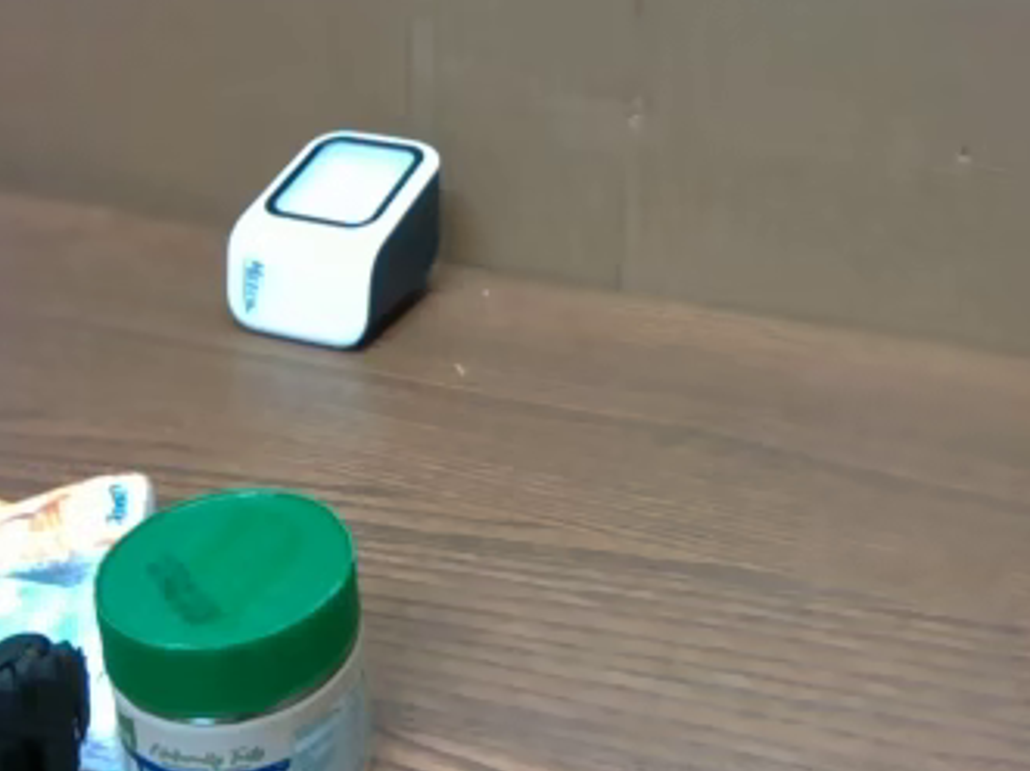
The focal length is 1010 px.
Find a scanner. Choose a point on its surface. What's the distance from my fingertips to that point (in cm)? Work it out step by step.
Where the fingertips would meet: pixel (602, 692), depth ~ 9.5 cm
Scanner: pixel (331, 237), depth ~ 54.6 cm
Ahead = object depth - fingertip depth = 54.6 - 9.5 = 45.1 cm
Right of the fingertips ~ -14.7 cm
Down from the fingertips ~ -8.0 cm
Total distance = sqrt(ahead**2 + right**2 + down**2) = sqrt(45.1**2 + (-14.7)**2 + (-8.0)**2) = 48.1 cm
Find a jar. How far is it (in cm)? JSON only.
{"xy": [228, 679], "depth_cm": 23.9}
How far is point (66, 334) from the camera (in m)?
0.557
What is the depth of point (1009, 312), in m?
0.589
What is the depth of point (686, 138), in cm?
60.5
